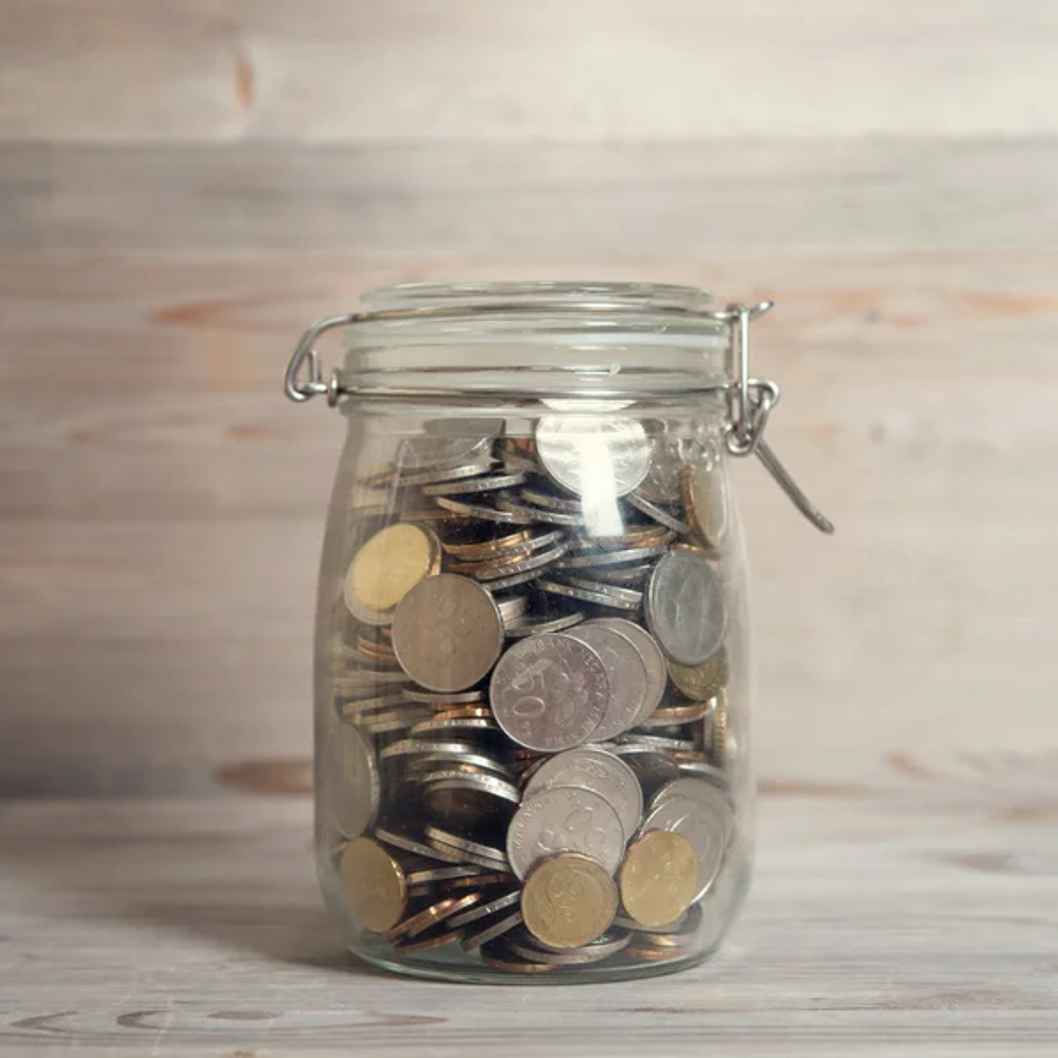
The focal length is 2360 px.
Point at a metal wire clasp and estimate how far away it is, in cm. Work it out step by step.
Location: (757, 409)
Edges: (723, 309), (820, 531)
Apparent size = √((820 - 723)² + (531 - 309)²) = 242 px
Physical size ≈ 6.2 cm
Depth = focal length × physical size / apparent size = 2360 × 6.2 / 242 = 60.5 cm
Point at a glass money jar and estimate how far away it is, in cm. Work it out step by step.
Location: (535, 626)
Edges: (529, 976), (545, 283)
Apparent size = √((545 - 529)² + (976 - 283)²) = 693 px
Physical size ≈ 16.5 cm
Depth = focal length × physical size / apparent size = 2360 × 16.5 / 693 = 56.2 cm
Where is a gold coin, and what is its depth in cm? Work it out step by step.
Location: (568, 900)
Edges: (529, 931), (605, 870)
Apparent size = √((605 - 529)² + (931 - 870)²) = 97 px
Physical size ≈ 2.3 cm
Depth = focal length × physical size / apparent size = 2360 × 2.3 / 97 = 56.0 cm
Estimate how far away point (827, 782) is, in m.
0.782
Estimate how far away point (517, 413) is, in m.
0.569
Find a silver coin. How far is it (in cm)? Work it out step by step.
Location: (447, 632)
Edges: (445, 692), (448, 573)
Apparent size = √((448 - 445)² + (692 - 573)²) = 119 px
Physical size ≈ 2.8 cm
Depth = focal length × physical size / apparent size = 2360 × 2.8 / 119 = 55.5 cm
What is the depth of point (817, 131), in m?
0.754
